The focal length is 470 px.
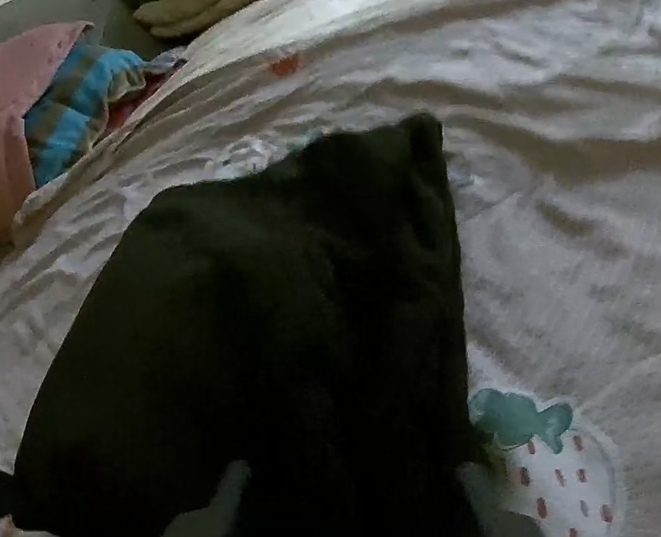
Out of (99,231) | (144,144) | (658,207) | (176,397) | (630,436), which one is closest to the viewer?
(630,436)

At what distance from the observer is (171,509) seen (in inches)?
5.17

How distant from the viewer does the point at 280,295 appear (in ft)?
0.514

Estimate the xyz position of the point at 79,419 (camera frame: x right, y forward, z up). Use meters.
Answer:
(-0.099, 0.158, -0.054)

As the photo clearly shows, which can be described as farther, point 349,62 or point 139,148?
point 139,148

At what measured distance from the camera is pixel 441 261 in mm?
171

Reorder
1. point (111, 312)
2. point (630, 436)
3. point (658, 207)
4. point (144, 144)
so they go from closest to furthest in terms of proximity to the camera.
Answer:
point (630, 436)
point (658, 207)
point (111, 312)
point (144, 144)

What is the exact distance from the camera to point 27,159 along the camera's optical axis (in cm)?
64.9

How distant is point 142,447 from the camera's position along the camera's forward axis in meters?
0.140

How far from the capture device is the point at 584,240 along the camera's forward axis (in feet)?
0.595

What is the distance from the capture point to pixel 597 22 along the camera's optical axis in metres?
0.323

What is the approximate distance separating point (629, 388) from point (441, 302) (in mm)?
70

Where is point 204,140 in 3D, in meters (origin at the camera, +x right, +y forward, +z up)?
(-0.139, 0.499, 0.146)

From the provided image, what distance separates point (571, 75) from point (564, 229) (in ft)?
0.483

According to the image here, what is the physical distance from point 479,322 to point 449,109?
0.182m

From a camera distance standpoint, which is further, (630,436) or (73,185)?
(73,185)

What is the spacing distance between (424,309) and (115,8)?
1.879m

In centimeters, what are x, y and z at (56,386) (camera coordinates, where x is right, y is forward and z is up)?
(-12.8, 18.7, -4.9)

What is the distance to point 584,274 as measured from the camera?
169mm

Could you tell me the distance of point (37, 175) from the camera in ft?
2.182

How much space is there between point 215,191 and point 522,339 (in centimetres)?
20.3

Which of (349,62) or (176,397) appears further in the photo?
(349,62)

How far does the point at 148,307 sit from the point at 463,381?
13.7cm
